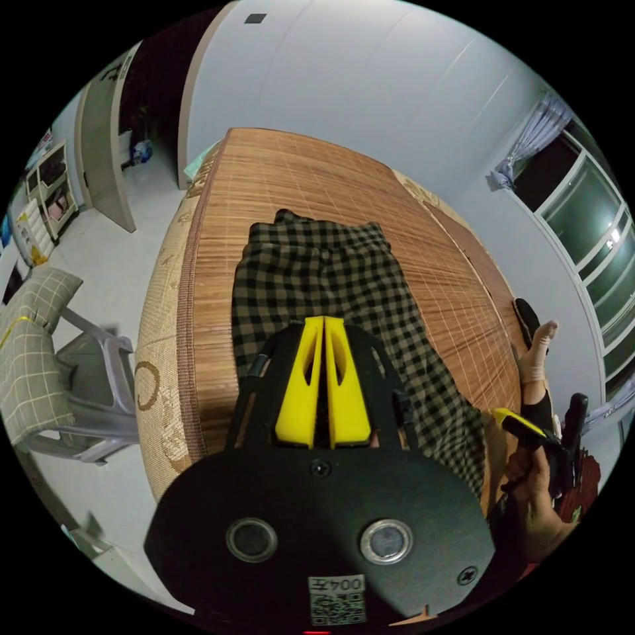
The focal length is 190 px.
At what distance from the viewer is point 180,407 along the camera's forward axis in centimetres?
11.7

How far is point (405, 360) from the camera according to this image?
20.7cm

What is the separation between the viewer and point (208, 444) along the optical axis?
0.111 meters

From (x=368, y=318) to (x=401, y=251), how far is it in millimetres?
221

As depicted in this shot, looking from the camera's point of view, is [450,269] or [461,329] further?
[450,269]

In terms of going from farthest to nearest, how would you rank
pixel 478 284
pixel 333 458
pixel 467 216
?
pixel 467 216
pixel 478 284
pixel 333 458

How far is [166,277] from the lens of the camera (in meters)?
0.159

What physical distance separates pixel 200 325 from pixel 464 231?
127.1 centimetres

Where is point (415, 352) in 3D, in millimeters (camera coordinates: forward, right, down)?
(213, 117, 35)

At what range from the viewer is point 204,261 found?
0.176 m

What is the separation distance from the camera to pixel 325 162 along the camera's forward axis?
0.473 metres

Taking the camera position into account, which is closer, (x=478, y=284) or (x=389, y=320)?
(x=389, y=320)

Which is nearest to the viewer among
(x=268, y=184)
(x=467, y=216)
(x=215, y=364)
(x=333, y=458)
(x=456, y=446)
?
(x=333, y=458)

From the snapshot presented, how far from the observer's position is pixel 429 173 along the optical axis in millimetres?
1241

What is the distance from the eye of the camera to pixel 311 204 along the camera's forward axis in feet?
1.001

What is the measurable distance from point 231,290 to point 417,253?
15.43 inches

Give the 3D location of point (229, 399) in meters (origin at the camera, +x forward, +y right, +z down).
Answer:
(0.134, -0.073, 0.060)

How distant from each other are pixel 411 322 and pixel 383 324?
0.155ft

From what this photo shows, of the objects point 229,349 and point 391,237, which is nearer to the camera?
point 229,349

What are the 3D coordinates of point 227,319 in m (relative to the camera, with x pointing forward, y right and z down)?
(0.161, -0.087, -0.005)

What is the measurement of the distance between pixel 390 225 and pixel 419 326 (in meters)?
0.284

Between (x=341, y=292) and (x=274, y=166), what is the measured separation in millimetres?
387

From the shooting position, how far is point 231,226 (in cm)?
21.1
